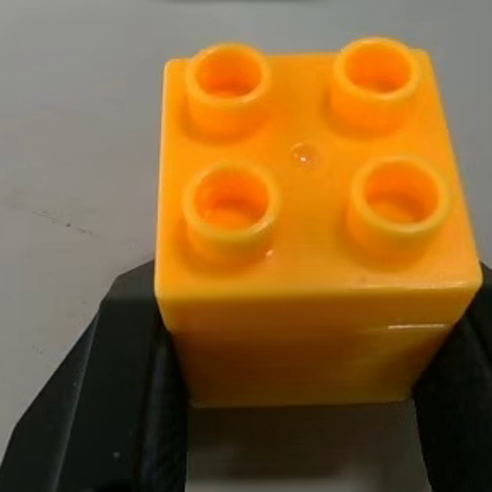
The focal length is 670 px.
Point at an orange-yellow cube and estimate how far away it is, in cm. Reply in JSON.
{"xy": [318, 262], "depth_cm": 6.8}
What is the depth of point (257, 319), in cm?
7.1
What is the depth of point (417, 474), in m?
0.08
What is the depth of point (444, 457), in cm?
8.0
